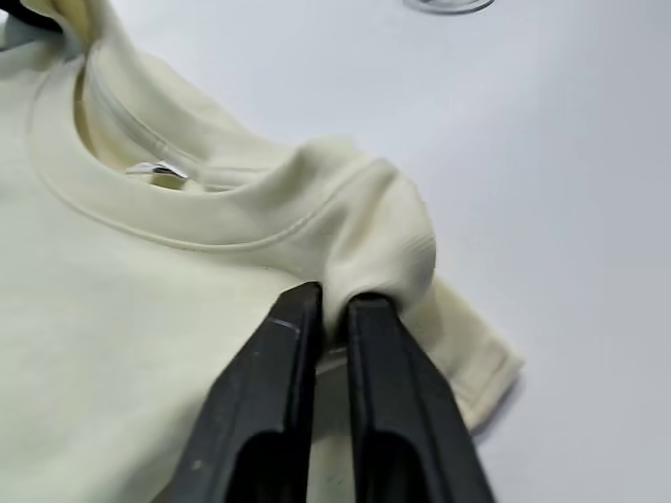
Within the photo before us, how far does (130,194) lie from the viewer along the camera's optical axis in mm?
132

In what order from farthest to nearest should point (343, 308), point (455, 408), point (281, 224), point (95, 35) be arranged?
point (95, 35)
point (281, 224)
point (343, 308)
point (455, 408)

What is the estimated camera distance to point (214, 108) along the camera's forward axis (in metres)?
0.15

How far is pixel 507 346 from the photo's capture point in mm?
94

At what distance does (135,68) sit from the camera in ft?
0.52

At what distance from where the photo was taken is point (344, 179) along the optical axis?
0.322 ft

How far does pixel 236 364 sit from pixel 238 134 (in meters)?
0.11

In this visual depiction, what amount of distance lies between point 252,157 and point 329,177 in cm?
4.3

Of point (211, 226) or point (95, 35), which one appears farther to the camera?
point (95, 35)

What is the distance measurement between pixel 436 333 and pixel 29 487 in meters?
0.13

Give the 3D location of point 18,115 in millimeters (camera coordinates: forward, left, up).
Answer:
(167, 170, 82)

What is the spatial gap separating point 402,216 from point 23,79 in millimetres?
233

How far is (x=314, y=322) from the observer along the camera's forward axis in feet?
0.24

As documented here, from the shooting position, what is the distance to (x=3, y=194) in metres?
0.14

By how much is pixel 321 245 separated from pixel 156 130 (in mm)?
109

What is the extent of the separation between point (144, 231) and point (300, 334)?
9.3 cm

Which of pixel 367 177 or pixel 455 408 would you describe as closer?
pixel 455 408

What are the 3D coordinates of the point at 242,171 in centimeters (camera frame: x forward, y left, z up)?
(12.4, 3.6, 3.8)

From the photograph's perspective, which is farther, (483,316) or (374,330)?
(483,316)

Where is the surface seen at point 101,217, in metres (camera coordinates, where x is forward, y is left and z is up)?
(0.131, 0.096, 0.021)

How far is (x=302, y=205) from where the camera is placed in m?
0.10

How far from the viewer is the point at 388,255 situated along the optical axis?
86 mm

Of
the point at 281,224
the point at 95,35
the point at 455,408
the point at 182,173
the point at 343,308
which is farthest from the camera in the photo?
the point at 95,35
